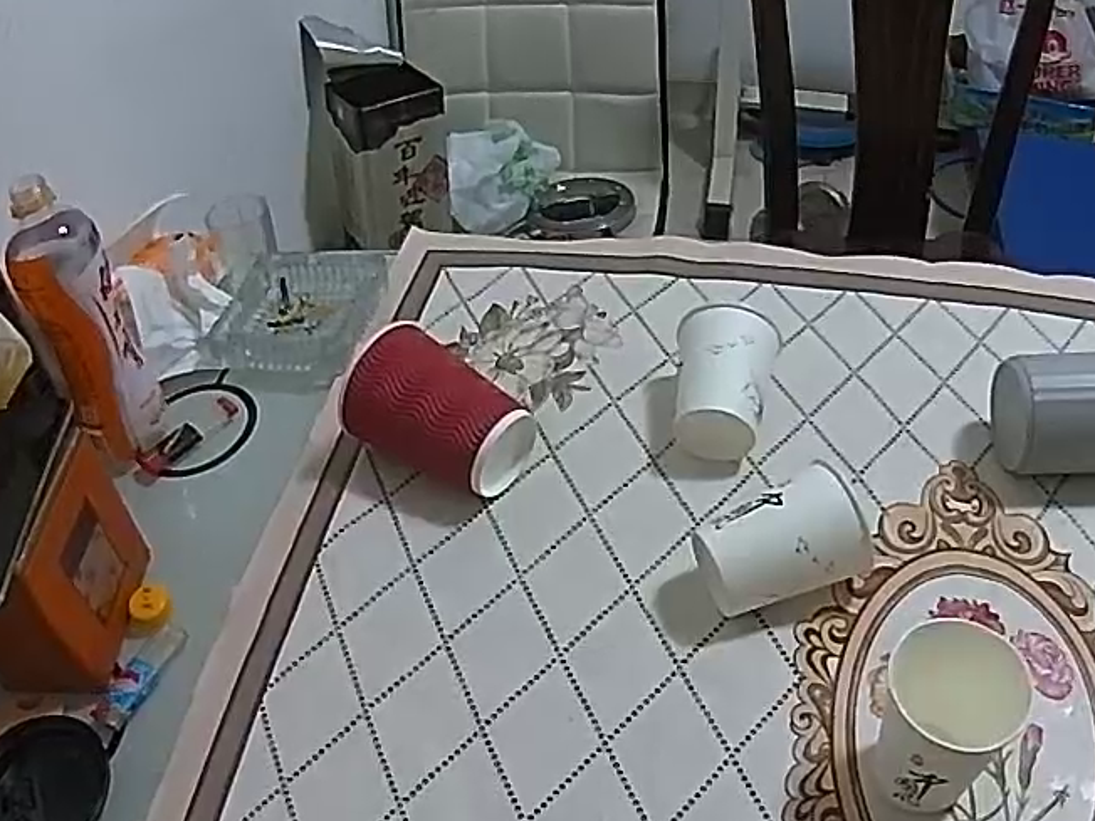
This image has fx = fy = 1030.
Measure the width of the red cup located at (440,418) from the image. Give it in inches. Just about 2.6 in.
Please, the length of the red cup located at (440,418)? Give it in inches. My estimate is 4.5 in.
The grey cylinder — depth? Give it in inches. Around 21.3 in.
What's the distance between the grey cylinder located at (1057,410) and the red cup located at (440,418)? Give it in inches. About 13.8 in apart.
